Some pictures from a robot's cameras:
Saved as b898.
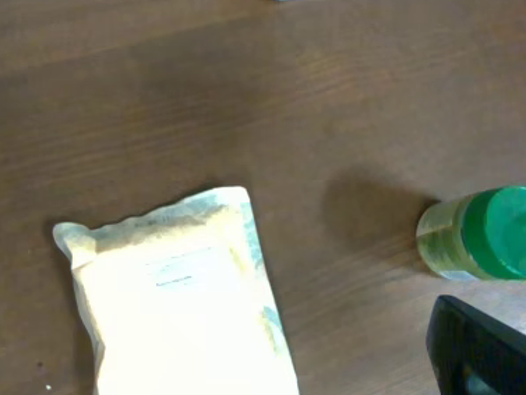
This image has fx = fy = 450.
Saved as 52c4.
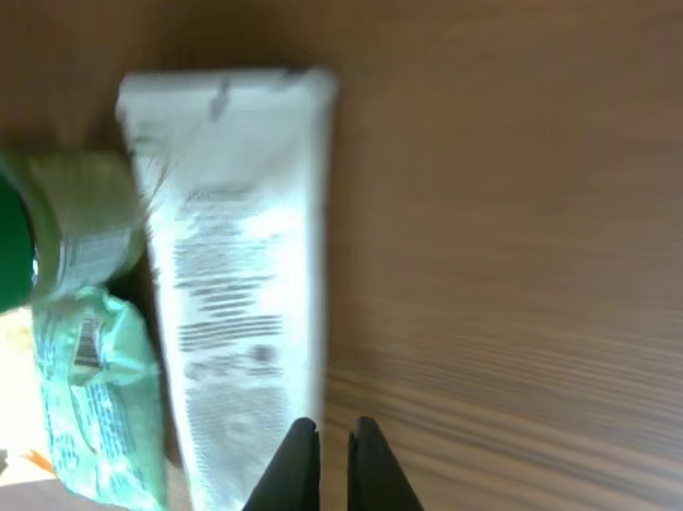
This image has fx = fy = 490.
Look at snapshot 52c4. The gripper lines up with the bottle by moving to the left.
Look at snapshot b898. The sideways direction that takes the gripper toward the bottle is right.
